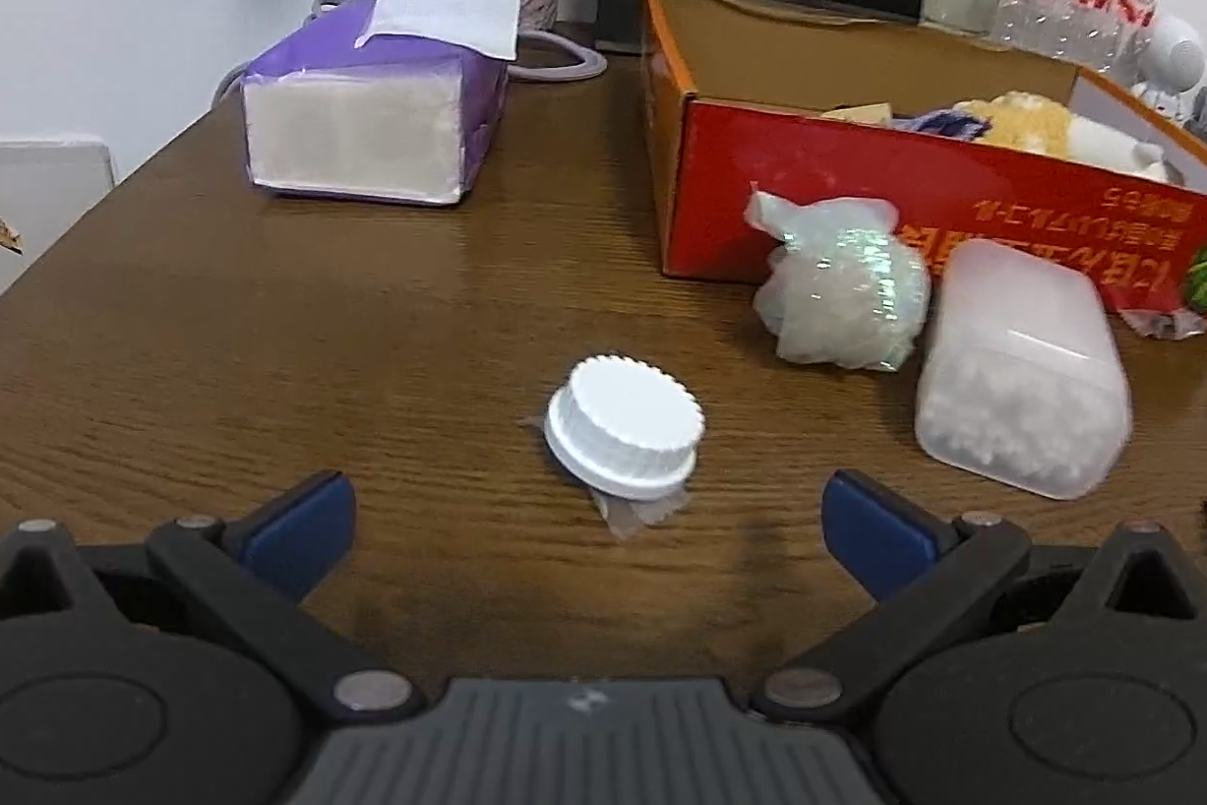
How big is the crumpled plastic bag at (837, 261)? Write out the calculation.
Physical size ≈ 5.2 cm
Edge pixels: (830, 363), (842, 198)
Apparent size = √((842 − 830)² + (363 − 198)²) = 165 px
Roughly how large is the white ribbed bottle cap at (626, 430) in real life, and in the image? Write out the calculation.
Physical size ≈ 4.3 cm
Edge pixels: (573, 366), (680, 495)
Apparent size = √((680 − 573)² + (495 − 366)²) = 168 px
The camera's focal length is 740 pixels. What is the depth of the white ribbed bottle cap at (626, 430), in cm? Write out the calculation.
Distance from the camera = focal length × physical size / apparent size = 740 × 4.3 / 168 = 18.9 cm
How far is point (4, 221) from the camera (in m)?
0.785
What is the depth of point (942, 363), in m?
0.193
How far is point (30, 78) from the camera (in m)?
0.680
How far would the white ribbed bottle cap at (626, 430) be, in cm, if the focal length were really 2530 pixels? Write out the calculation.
Distance from the camera = focal length × physical size / apparent size = 2530 × 4.3 / 168 = 64.8 cm
